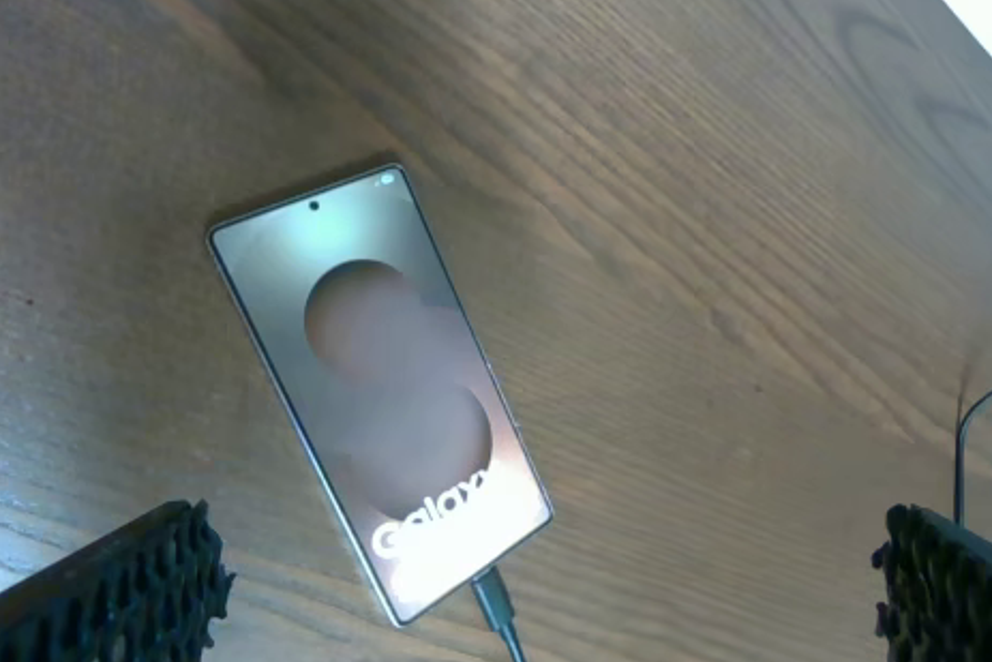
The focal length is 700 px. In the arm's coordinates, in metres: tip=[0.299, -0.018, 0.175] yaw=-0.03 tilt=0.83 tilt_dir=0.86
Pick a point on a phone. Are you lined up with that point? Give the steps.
Phone: at (331, 262)
Spot straight below the gripper: (262, 454)
Offset right in the image: about 0.017 m
Offset up in the image: about 0.071 m
Image right, in the arm's axes = (cos(yaw), sin(yaw)) = (cos(-0.03), sin(-0.03)) = (1.000, -0.030)
Image up, in the arm's axes = (-sin(yaw), cos(yaw)) = (0.030, 1.000)
Move = offset right * image right + offset up * image up = 0.017 * (1.000, -0.030) + 0.071 * (0.030, 1.000) = (0.019, 0.070) m
Goal = tip + move = (0.299, -0.018) + (0.019, 0.070) = (0.318, 0.052) m
Distance to move = sqrt(0.019^2 + 0.070^2) = 0.073 m
Lined up (within 0.02 m)? 0.073 >= 0.02, so no
